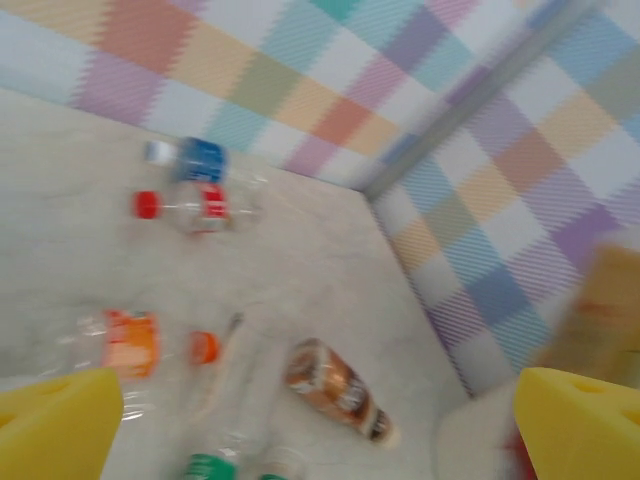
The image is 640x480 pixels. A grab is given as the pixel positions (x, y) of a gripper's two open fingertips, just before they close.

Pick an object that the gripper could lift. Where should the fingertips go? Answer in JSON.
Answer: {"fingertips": [[181, 351], [236, 358]]}

